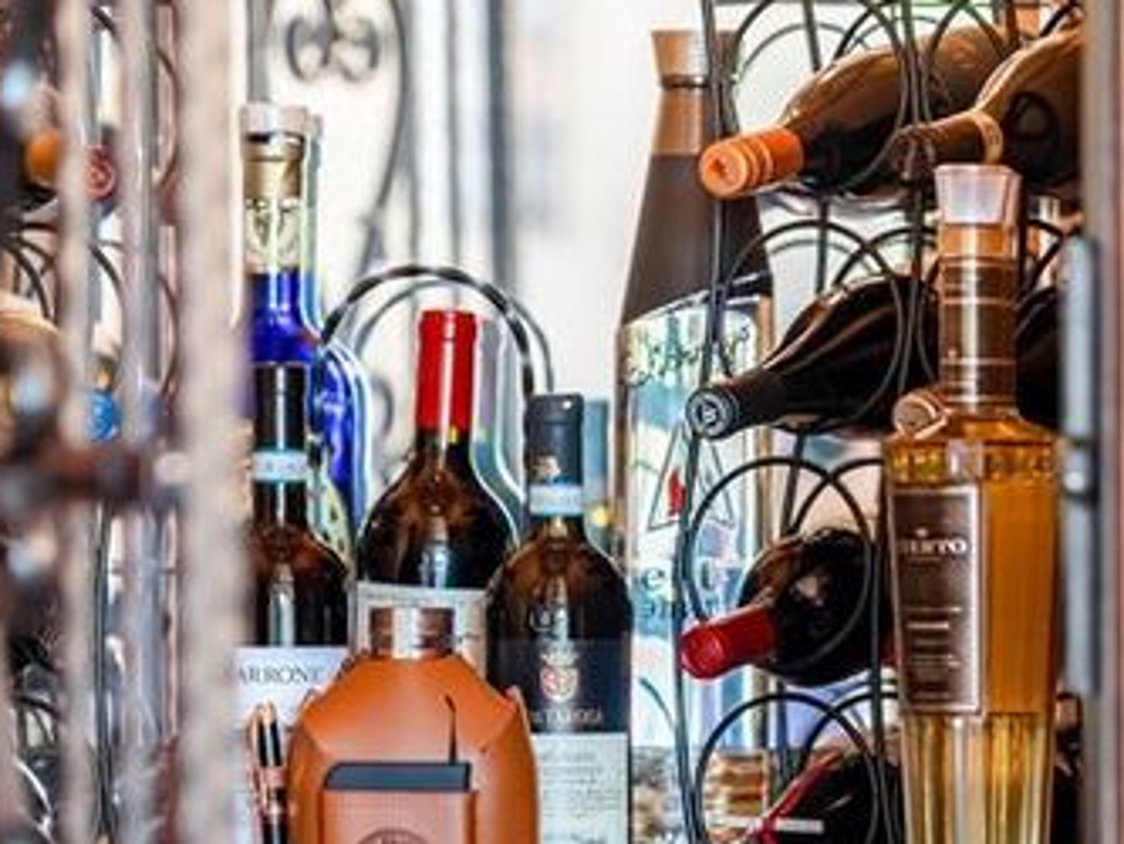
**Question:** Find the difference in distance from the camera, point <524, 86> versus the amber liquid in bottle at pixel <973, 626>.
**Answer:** Point <524, 86> is 0.64m farther back.

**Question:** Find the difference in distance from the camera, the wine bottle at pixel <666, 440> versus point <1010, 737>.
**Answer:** The wine bottle at pixel <666, 440> is 0.43m farther back.

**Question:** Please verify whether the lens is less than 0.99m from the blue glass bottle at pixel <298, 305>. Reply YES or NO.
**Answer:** NO

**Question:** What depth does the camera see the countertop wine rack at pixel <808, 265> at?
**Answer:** Roughly 2.83m.

